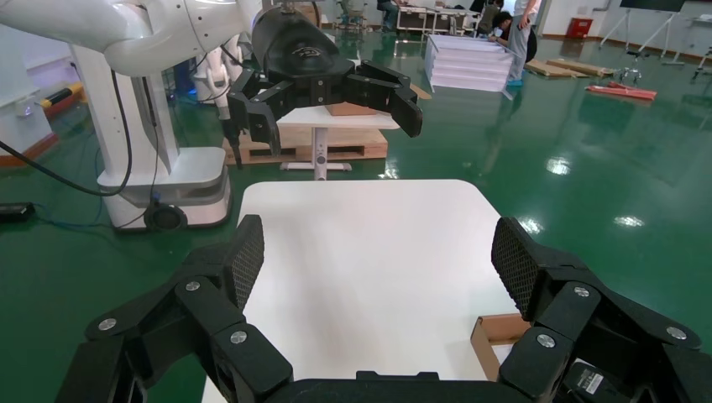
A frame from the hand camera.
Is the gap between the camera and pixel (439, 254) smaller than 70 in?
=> yes
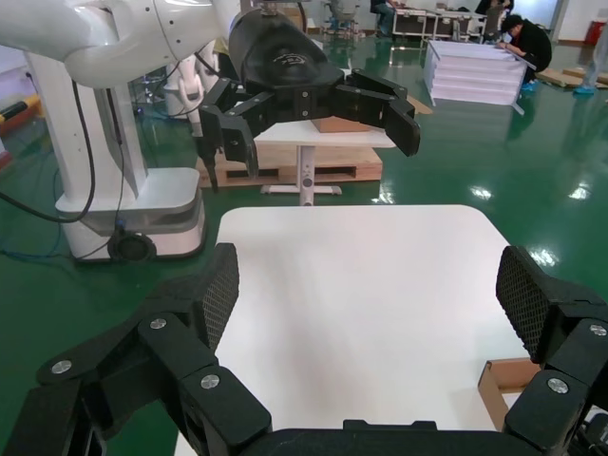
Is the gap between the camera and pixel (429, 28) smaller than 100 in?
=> no
